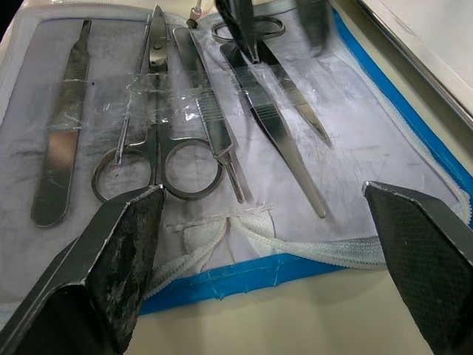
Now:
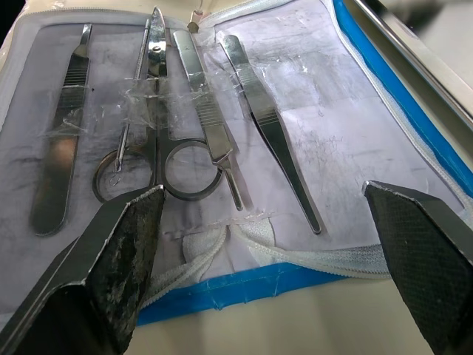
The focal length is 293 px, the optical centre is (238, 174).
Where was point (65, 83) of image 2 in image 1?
[65, 77]
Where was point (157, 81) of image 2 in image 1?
[158, 77]
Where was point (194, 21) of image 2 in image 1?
[192, 18]
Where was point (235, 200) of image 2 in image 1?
[236, 193]
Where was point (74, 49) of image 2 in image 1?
[73, 44]
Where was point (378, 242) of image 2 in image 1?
[375, 235]
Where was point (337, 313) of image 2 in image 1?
[335, 302]
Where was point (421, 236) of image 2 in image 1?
on the gripper
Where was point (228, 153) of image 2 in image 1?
[228, 148]
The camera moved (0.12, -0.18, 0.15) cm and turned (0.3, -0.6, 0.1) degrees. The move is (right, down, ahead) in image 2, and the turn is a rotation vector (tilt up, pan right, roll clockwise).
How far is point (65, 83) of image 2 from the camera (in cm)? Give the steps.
Same point in image 1: (65, 77)
Lens distortion: small
Corrected for the turn = (65, 77) rotated by (-0.3, 0.6, -0.1) degrees = (69, 80)
Disparity in x = 69 - 65 = 4 px, too small to triangulate
Depth ~ 13.7 cm
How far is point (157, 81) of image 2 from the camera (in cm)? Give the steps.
Same point in image 1: (158, 77)
Lens distortion: small
Corrected for the turn = (158, 77) rotated by (-0.3, 0.6, -0.1) degrees = (161, 79)
Disparity in x = 161 - 157 = 4 px, too small to triangulate
Depth ~ 13.9 cm
